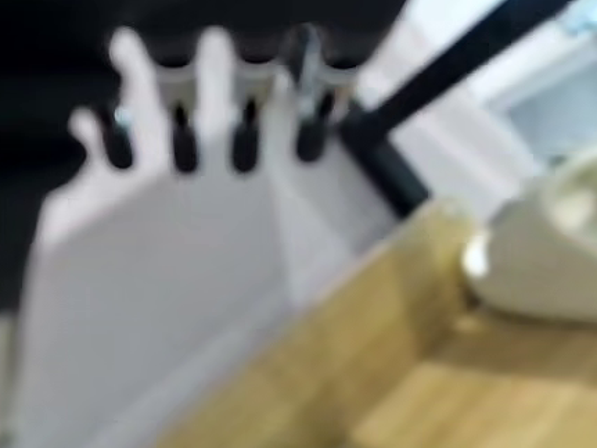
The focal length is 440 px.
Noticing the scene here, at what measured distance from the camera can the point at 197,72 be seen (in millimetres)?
132

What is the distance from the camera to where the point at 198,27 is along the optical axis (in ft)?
0.26

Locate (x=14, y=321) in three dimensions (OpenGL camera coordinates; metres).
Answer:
(-0.067, -0.023, -0.093)

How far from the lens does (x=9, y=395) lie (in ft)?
0.34

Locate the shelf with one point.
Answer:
(425, 422)

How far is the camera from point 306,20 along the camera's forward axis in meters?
0.09

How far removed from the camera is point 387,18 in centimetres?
9.1

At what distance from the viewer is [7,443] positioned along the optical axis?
11.4 cm

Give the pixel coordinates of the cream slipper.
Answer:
(590, 253)

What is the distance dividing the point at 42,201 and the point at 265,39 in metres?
0.05

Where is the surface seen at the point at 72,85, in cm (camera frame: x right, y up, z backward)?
(-3.1, 2.0, -5.8)

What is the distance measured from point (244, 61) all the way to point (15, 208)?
0.08 meters

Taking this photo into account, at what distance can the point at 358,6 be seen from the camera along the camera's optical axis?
0.09 meters

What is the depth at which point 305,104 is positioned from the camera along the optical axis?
140 millimetres

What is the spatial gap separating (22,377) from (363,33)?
1.167 ft

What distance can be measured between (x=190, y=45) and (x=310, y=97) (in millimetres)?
49
